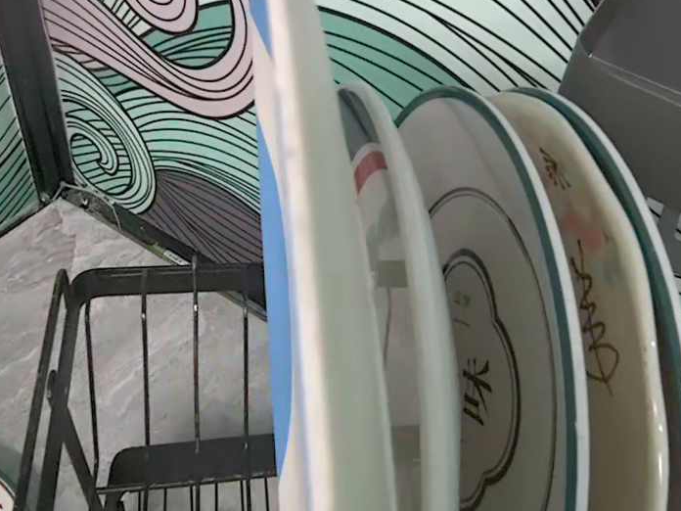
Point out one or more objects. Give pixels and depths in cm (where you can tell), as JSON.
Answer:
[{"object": "blue-cream striped plate", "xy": [327, 312], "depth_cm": 7.4}, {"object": "black wire dish rack", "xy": [153, 283]}]

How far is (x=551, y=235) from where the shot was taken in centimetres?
15.4

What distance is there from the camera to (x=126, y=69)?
59.6 centimetres

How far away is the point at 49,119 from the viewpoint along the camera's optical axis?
67.9cm

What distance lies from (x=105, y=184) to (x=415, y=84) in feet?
1.326

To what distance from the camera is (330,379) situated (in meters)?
0.072

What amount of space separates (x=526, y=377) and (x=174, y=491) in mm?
363

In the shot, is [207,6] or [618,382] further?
[207,6]

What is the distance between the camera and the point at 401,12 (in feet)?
1.391

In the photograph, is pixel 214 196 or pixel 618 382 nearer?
pixel 618 382

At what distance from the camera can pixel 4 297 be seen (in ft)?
1.990

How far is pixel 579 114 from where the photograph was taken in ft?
0.619

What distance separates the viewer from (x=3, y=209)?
70.7 centimetres

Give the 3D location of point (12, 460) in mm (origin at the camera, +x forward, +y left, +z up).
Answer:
(510, 241, -142)

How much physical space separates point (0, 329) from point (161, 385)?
5.84 inches

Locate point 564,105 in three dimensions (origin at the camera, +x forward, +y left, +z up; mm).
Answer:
(195, -68, 43)

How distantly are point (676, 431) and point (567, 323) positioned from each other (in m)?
0.035
